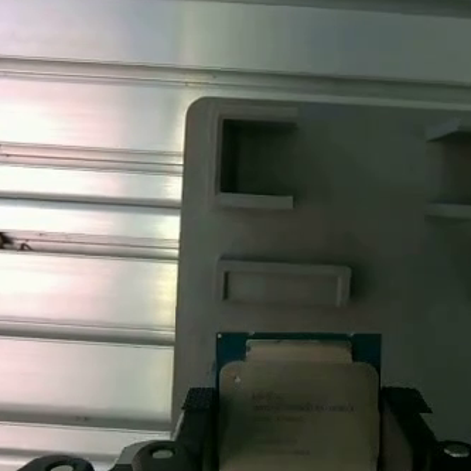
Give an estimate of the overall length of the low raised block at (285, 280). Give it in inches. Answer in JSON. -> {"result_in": 2.2}
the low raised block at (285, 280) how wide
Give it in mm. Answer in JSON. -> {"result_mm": 18}
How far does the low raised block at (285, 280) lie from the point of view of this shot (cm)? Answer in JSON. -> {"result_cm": 23.9}
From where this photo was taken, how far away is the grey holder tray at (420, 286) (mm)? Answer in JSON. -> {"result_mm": 251}
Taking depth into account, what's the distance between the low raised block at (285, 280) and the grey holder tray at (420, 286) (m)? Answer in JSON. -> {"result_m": 0.062}
